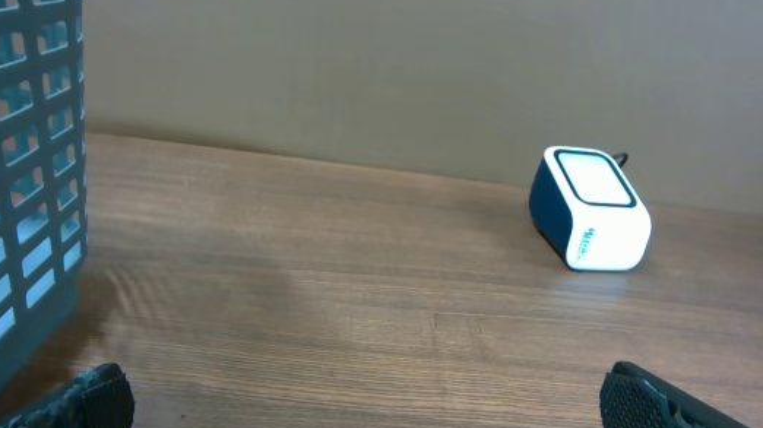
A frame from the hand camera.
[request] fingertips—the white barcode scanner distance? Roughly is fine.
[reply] 17 inches
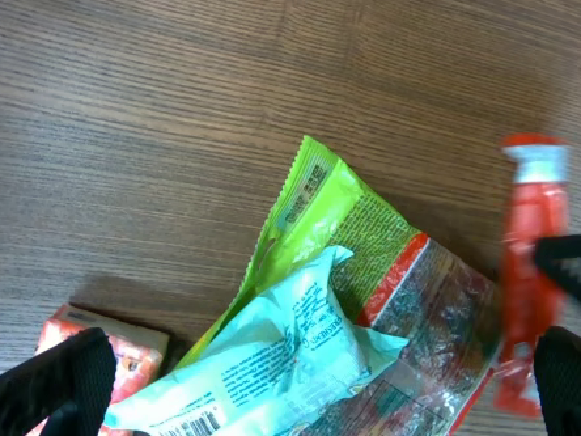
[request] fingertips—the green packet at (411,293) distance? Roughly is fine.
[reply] 5 inches
